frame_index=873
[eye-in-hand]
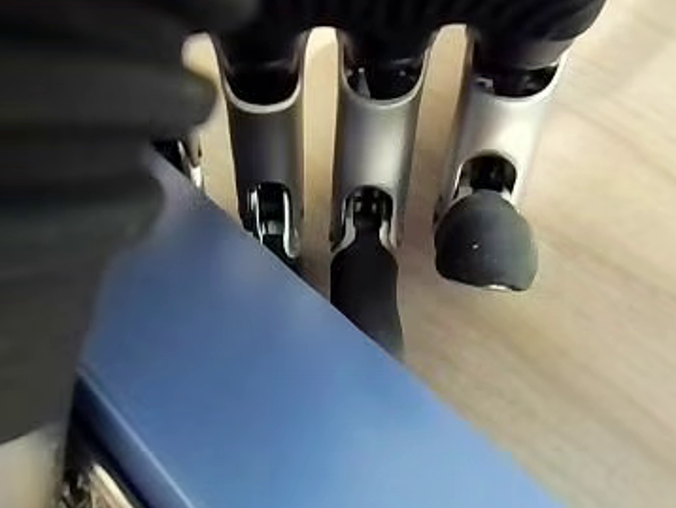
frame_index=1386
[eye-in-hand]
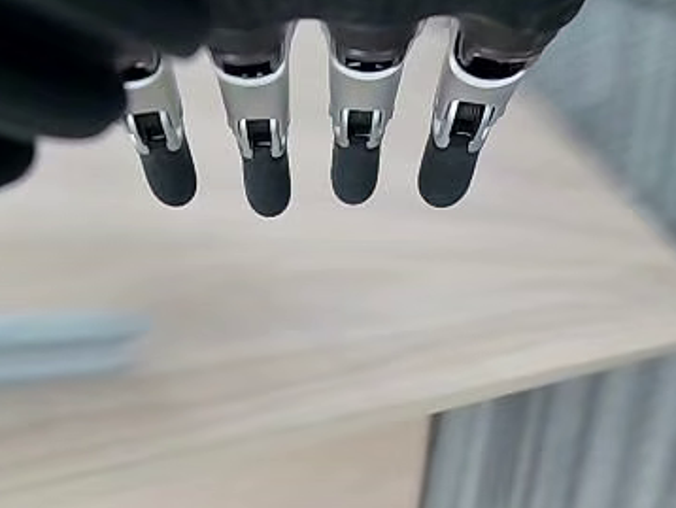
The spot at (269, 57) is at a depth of 12.9cm.
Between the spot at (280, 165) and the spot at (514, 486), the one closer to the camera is the spot at (280, 165).
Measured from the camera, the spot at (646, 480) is 66.3cm away.
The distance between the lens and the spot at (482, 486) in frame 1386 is 77.6cm.
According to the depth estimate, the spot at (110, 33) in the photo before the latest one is 5.2cm from the camera.
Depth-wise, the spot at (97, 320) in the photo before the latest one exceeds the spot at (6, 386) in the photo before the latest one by 3.4cm.
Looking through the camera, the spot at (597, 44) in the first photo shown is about 15.8cm away.
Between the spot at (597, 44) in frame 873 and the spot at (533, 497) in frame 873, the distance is 10.7cm.
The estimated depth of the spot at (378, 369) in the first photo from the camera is 11.0cm.
